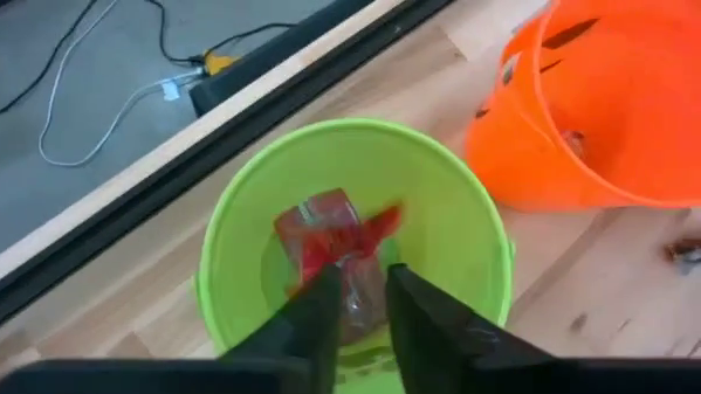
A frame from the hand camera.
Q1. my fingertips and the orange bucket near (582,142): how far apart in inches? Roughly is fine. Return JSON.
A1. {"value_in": 12}

